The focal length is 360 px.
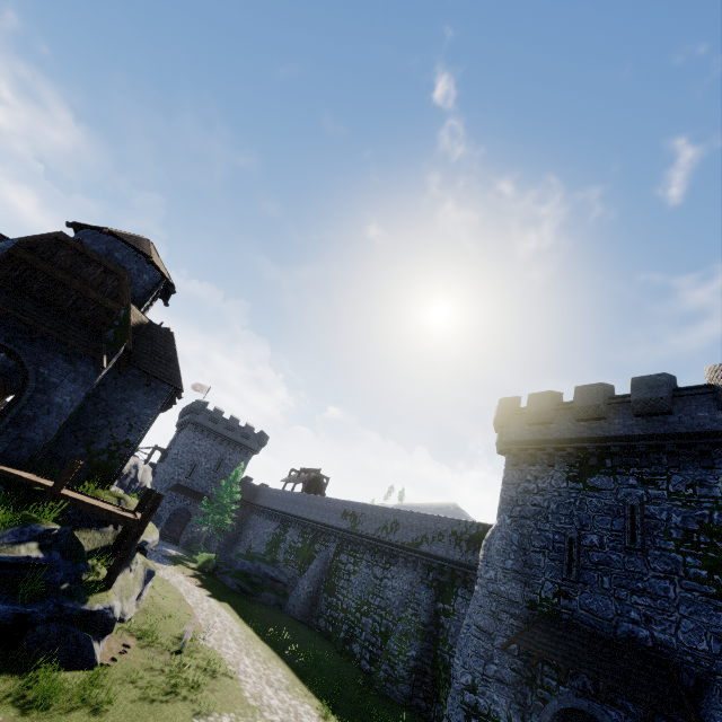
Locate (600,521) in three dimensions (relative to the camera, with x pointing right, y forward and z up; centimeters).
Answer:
(1026, 1545, -688)

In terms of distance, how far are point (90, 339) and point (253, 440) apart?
4006 cm

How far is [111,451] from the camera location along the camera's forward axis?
17.7m

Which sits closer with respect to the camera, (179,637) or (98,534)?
(98,534)

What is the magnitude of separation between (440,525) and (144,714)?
19.1 meters

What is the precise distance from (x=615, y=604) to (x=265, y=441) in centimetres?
4704

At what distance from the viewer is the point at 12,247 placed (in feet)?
48.7

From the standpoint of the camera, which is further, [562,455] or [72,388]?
[562,455]

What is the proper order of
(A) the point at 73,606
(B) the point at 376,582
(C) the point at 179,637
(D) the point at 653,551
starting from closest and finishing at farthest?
(A) the point at 73,606, (D) the point at 653,551, (C) the point at 179,637, (B) the point at 376,582

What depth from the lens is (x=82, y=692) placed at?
9773 millimetres

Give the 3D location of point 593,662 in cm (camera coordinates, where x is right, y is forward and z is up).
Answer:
(818, 1267, -1059)

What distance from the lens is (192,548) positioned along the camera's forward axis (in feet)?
140

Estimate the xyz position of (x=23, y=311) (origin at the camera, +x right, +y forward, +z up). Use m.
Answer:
(-13.22, 14.12, 1.92)

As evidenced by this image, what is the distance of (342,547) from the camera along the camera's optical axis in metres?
32.7

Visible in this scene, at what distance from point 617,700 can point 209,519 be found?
125ft

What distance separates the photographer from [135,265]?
67.2ft

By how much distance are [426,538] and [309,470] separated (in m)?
24.1

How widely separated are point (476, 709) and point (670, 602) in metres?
8.41

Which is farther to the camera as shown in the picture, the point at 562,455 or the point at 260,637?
the point at 260,637

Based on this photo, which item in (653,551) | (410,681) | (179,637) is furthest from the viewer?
(410,681)

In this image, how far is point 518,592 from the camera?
639 inches

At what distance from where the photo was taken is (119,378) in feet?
60.7

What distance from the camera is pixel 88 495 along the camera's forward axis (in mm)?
14781
